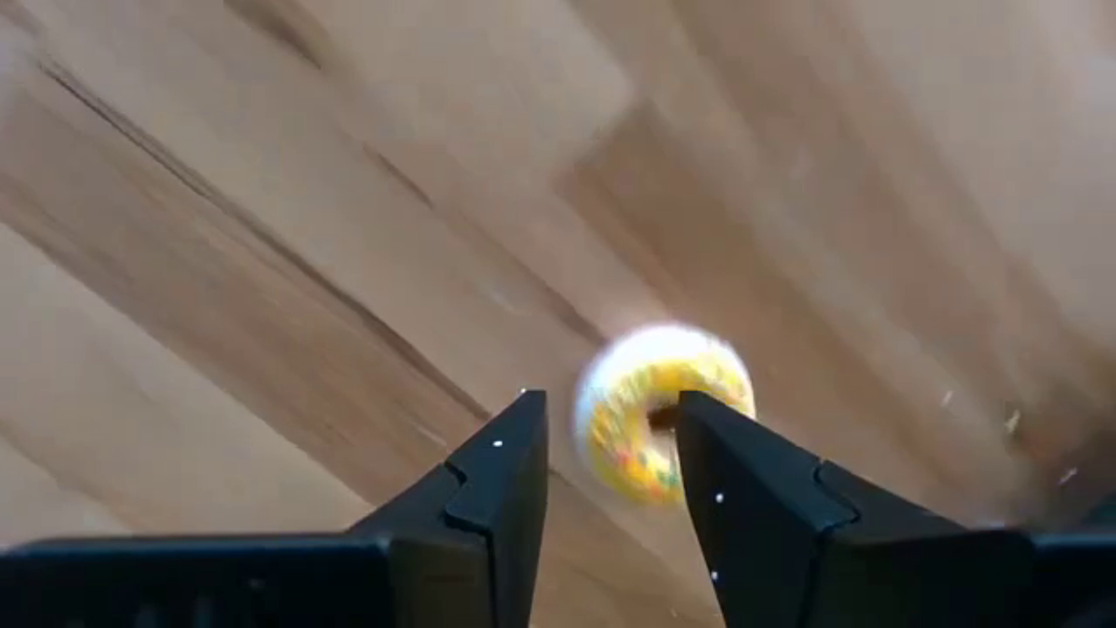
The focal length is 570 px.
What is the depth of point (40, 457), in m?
0.151
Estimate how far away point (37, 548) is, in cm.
3.4
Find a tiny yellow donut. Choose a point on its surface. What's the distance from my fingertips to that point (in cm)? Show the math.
Where the fingertips would meet: pixel (622, 413), depth ≈ 10.9 cm
Tiny yellow donut: pixel (668, 358), depth ≈ 14.0 cm
Forward = object depth - fingertip depth = 14.0 - 10.9 = 3.1 cm
Right of the fingertips ≈ 1.4 cm
Down from the fingertips ≈ -0.8 cm
Total distance = sqrt(forward^2 + right^2 + down^2) = sqrt(3.1^2 + 1.4^2 + (-0.8)^2) = 3.5 cm
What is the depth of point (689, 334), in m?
0.150
